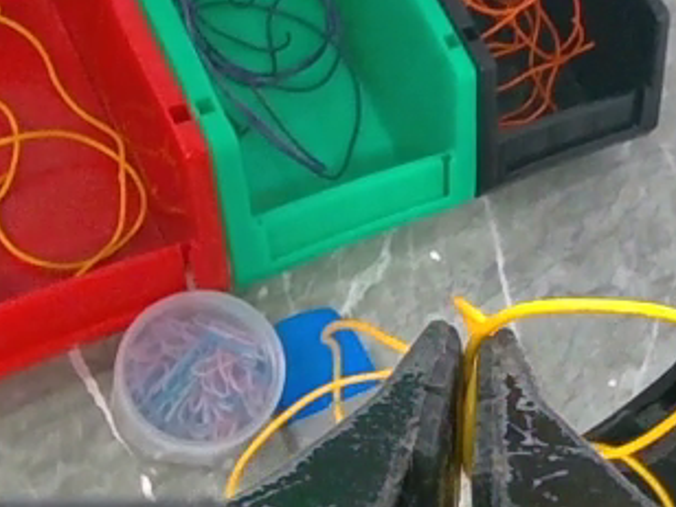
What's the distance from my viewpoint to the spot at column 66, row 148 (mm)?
Roughly 430 millimeters.
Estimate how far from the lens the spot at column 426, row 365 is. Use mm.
Its depth is about 121 millimeters.
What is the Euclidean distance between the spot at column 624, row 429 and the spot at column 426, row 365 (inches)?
I get 9.4 inches.
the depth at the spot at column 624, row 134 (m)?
Close to 0.477 meters.
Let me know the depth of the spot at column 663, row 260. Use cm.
It's roughly 49.1 centimeters from the lens.
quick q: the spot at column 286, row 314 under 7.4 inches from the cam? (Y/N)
N
